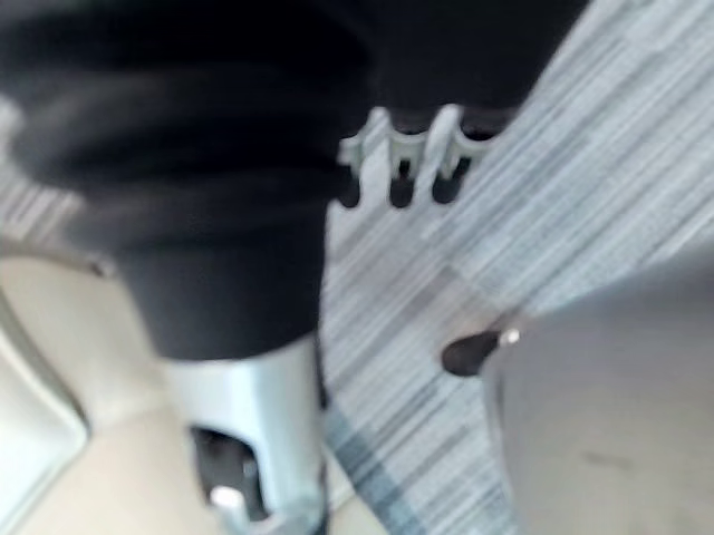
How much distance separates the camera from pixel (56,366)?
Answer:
31.6 cm.
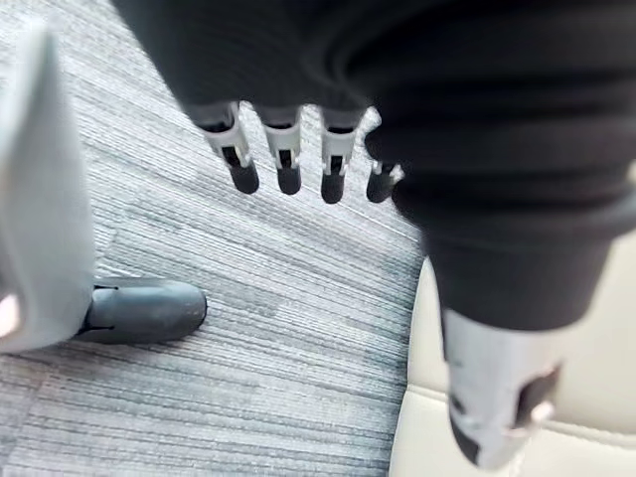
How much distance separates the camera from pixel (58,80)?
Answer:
15.1 cm.
